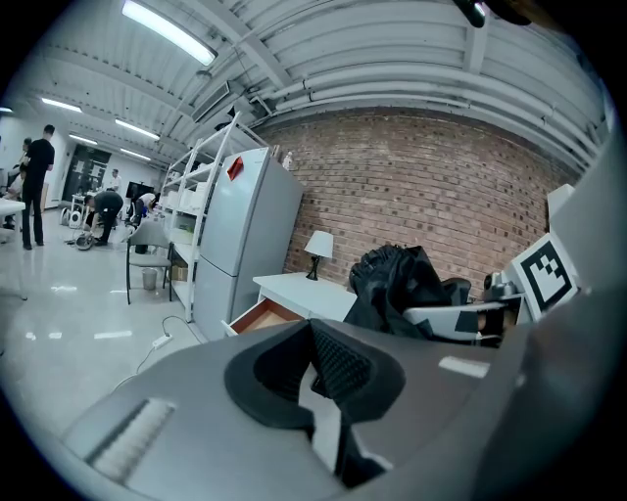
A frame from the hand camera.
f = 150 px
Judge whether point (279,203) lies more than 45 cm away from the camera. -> yes
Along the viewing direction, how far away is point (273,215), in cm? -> 104.6
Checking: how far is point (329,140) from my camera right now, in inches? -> 52.0
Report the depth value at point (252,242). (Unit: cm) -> 92.2
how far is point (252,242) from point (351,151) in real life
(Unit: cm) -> 119.0
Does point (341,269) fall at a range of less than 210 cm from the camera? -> yes
